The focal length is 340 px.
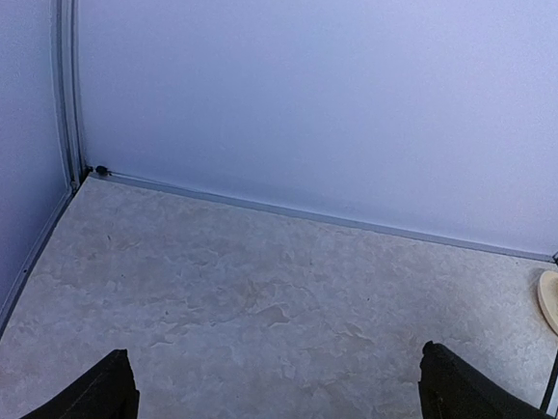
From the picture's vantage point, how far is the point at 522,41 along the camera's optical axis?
0.390 metres

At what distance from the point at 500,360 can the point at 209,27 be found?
678mm

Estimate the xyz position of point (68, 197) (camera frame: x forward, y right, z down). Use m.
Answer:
(0.515, -0.365, -0.019)

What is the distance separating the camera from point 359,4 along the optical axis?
14.95 inches

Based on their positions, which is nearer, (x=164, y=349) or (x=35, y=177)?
(x=164, y=349)

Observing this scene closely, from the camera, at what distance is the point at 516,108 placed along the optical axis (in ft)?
1.533

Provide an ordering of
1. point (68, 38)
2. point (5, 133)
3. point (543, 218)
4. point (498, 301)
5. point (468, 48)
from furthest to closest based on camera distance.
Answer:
point (543, 218) > point (498, 301) > point (468, 48) > point (68, 38) > point (5, 133)

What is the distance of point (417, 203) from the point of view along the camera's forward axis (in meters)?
0.608

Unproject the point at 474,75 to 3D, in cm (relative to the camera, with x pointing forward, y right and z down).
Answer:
(43.7, 30.3, -20.3)

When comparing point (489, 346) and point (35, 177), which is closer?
point (35, 177)

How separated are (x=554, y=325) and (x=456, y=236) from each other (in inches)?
12.00

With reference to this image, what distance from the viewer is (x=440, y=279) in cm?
55.3

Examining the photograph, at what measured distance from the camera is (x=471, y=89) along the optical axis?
1.483 ft

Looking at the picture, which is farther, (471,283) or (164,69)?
(471,283)

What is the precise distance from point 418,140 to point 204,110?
342 mm

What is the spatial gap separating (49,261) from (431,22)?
616 millimetres

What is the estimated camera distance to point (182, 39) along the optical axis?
410mm

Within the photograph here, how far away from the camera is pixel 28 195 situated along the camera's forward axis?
39.9 cm

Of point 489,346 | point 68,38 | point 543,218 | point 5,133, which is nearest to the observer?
point 5,133

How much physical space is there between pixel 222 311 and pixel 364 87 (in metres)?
0.365

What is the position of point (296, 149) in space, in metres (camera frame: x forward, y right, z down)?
(0.531, 0.027, -0.095)

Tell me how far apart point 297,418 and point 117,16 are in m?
0.558

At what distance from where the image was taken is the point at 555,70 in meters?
0.412
